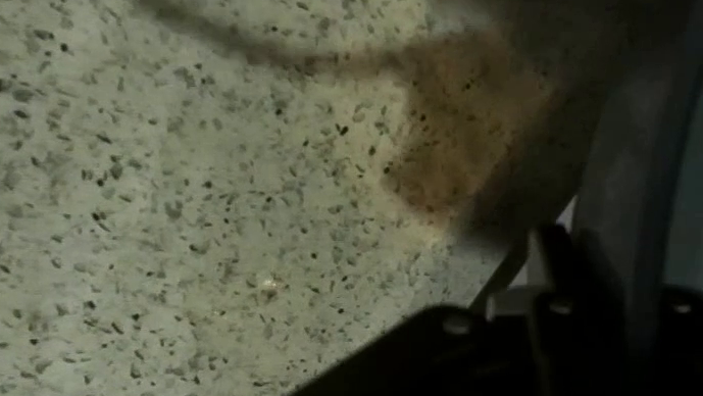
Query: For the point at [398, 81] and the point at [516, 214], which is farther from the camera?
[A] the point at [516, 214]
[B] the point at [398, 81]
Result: A
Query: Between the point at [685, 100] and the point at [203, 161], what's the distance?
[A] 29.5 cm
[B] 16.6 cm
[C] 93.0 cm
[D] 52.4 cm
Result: B
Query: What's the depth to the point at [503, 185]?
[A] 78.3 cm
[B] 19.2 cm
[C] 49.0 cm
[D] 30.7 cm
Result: D
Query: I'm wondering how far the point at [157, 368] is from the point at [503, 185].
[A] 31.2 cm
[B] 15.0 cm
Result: B
